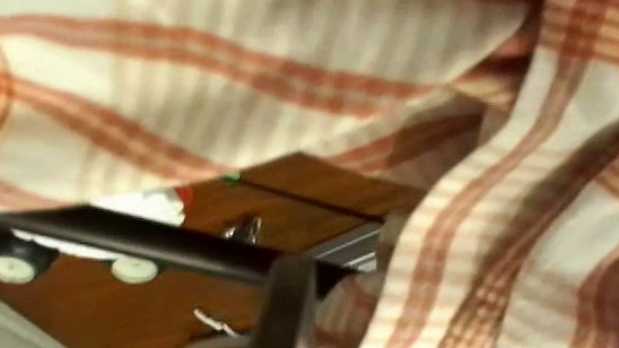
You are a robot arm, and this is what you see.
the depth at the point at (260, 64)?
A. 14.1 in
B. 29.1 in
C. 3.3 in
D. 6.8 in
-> D.
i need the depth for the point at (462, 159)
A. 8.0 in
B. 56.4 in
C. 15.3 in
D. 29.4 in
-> A.
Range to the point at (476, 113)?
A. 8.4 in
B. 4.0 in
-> A.
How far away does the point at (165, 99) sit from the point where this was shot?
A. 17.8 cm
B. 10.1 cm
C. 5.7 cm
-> A.
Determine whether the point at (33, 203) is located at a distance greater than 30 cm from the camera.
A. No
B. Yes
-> A.
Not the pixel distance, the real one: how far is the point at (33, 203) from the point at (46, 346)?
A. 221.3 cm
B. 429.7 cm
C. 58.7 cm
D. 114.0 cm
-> A.
